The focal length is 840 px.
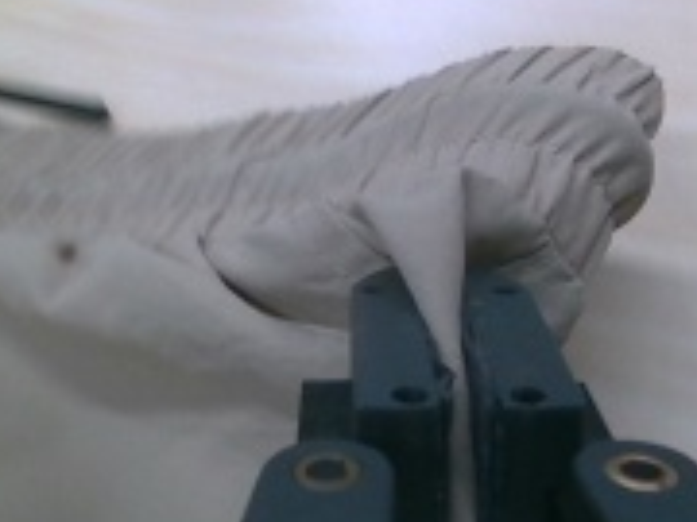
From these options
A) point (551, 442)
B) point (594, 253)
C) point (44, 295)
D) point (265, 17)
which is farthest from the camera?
point (265, 17)

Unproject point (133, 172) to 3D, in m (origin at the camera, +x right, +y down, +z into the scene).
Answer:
(-0.050, -0.021, 0.196)

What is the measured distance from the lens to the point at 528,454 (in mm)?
78

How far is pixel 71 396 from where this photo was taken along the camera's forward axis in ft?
0.565

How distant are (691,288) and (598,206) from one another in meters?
0.046

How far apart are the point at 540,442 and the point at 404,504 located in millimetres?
14

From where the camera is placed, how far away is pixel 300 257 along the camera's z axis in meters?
0.154

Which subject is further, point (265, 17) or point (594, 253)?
point (265, 17)

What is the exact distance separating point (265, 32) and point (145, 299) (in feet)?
0.386

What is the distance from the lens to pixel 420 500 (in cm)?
8.0

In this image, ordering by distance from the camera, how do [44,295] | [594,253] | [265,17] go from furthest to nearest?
1. [265,17]
2. [44,295]
3. [594,253]

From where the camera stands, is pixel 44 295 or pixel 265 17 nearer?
pixel 44 295

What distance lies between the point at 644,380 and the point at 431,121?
0.213 ft

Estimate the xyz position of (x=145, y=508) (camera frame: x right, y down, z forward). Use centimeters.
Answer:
(-3.8, 4.7, 15.7)

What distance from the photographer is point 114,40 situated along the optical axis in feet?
0.888

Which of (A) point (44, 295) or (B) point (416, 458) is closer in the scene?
(B) point (416, 458)

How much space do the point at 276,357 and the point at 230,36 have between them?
0.450 ft

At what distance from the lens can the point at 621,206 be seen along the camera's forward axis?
0.150 metres

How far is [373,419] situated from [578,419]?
1.9 centimetres

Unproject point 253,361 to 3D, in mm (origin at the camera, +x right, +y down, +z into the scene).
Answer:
(-18, 19, 157)

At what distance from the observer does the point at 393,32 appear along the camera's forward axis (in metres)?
0.243

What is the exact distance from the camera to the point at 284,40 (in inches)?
9.93

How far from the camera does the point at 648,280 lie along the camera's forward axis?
0.176 meters
